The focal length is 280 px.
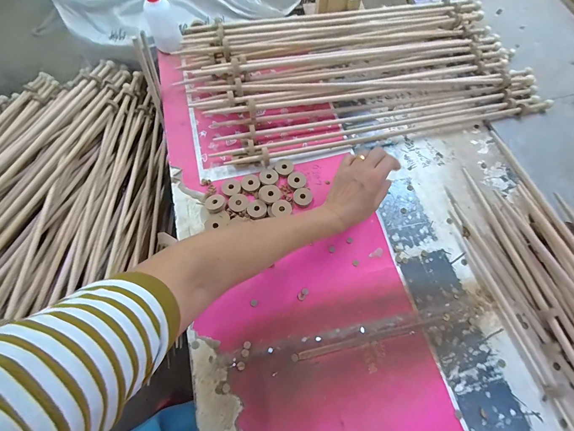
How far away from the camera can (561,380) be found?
0.400 meters

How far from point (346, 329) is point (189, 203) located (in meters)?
0.339

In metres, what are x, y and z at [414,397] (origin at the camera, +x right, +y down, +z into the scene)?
(0.181, 0.260, 0.392)

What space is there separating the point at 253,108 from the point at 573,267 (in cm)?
58.7

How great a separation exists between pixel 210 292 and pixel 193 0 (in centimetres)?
71.0

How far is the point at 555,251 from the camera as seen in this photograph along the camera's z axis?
450 millimetres

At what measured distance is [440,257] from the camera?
477mm

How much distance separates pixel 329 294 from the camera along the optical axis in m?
0.443

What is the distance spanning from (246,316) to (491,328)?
38.4cm

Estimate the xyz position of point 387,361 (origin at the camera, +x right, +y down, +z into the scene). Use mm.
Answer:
(148, 217, 408)

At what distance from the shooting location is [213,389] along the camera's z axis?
0.385 metres

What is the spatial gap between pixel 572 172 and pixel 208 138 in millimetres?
724

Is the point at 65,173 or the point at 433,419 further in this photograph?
the point at 65,173

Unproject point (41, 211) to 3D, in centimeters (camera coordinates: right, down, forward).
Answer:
(-47.6, -0.7, 53.3)

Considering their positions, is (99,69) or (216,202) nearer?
(216,202)

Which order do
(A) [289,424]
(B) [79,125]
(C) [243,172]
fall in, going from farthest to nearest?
(B) [79,125] > (C) [243,172] > (A) [289,424]

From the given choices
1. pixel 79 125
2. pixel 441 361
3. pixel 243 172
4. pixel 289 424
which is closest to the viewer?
pixel 289 424

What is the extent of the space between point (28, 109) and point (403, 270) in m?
0.931

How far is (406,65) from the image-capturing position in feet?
2.091

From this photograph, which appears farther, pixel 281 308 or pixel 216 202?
pixel 216 202

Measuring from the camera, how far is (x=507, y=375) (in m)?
0.407

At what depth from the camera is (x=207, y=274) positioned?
0.956 feet

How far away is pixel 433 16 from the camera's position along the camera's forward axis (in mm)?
642
